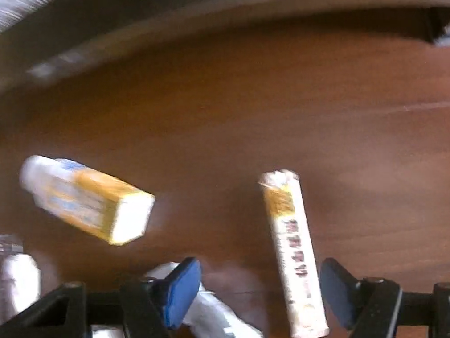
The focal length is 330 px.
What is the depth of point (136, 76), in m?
0.294
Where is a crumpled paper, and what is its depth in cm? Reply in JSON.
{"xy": [220, 321], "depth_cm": 24.2}
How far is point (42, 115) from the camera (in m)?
0.311
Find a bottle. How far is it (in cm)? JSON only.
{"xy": [91, 200], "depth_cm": 25.4}
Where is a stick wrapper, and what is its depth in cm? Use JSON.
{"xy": [294, 255], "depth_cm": 27.0}
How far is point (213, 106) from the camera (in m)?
0.287
